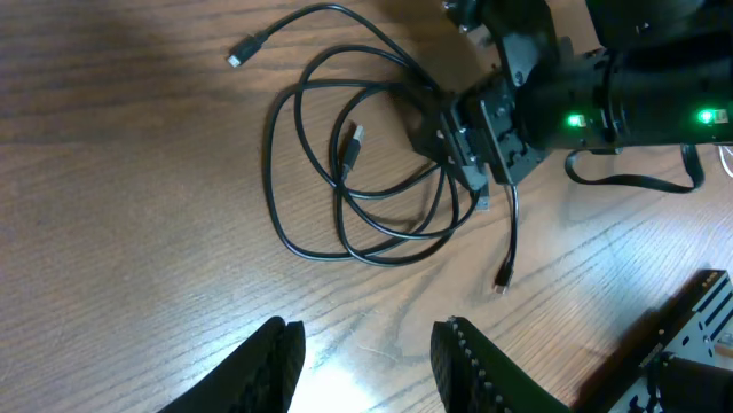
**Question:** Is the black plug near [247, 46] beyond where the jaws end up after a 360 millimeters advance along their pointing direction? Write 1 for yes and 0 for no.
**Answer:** 0

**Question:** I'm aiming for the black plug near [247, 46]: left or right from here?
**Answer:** left

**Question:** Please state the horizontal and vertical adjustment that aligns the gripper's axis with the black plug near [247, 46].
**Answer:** 88 millimeters to the left, 58 millimeters up

